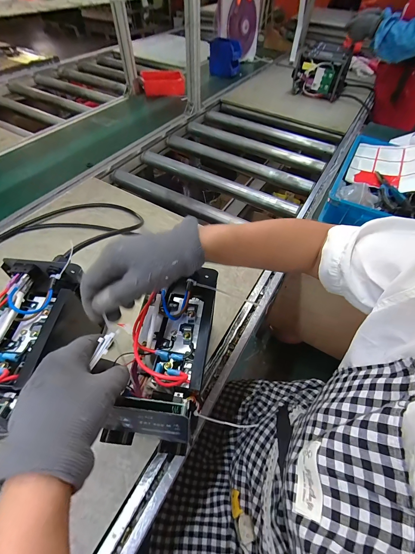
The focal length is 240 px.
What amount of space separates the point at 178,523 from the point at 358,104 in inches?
74.81

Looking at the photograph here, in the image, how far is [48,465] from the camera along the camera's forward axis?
0.152 meters

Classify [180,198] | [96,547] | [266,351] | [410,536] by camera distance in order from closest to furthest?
1. [410,536]
2. [96,547]
3. [180,198]
4. [266,351]

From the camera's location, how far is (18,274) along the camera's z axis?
34.8cm

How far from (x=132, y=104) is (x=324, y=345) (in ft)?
4.420

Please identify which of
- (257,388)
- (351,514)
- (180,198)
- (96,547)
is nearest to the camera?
(351,514)

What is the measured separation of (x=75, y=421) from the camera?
17.8 centimetres

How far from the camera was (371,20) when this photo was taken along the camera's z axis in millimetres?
1138

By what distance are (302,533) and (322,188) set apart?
806mm

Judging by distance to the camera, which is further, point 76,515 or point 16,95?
point 16,95

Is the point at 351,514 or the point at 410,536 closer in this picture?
the point at 410,536

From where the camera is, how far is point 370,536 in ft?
0.620

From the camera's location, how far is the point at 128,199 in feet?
2.311

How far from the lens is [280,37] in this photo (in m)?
1.756

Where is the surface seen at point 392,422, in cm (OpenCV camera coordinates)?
(15.8, 12.4, 20.4)

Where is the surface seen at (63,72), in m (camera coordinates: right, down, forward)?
(-0.785, -1.123, 1.347)

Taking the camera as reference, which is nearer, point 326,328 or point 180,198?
point 180,198

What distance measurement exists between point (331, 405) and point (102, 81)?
1796 millimetres

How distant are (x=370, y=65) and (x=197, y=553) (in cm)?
239.4

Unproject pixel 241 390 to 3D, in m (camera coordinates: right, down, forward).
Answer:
(0.083, 0.273, 0.581)

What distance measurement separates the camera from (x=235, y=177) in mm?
1258

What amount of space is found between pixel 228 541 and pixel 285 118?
140.2 centimetres

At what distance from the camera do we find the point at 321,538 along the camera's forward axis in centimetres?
20.8
